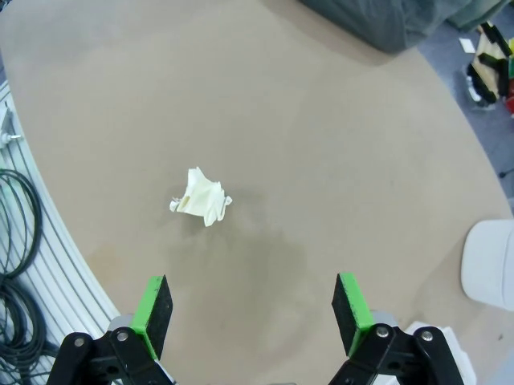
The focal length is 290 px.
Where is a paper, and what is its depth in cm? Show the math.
Position in the image: (204, 200)
Endpoints: (186, 189), (224, 211)
Size in pixels = √((224 - 186)² + (211 - 189)²) = 44 px
Actual size ≈ 5.2 cm
Depth = focal length · actual size / size in pixels = 290 · 5.2 / 44 = 34.3 cm
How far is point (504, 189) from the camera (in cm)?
135.8
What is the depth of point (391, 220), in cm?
36.0
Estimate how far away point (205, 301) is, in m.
0.334
